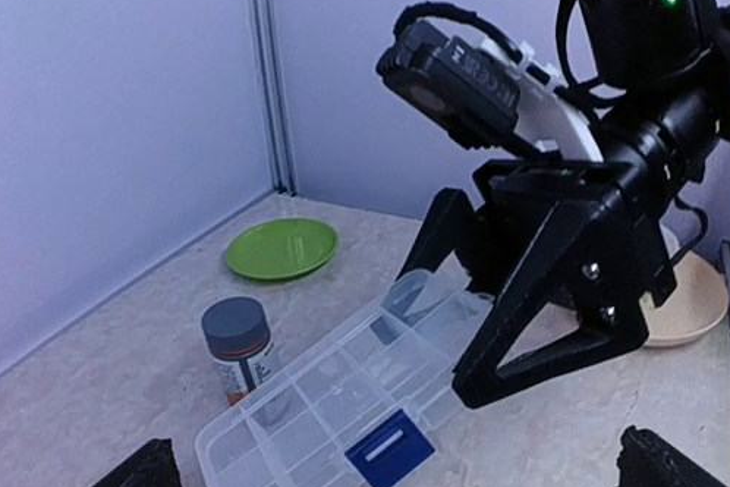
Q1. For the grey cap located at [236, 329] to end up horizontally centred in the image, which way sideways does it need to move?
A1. right

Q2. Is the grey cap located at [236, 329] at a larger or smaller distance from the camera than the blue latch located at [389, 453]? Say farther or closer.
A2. farther

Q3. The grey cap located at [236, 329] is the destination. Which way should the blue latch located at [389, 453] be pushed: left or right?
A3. left

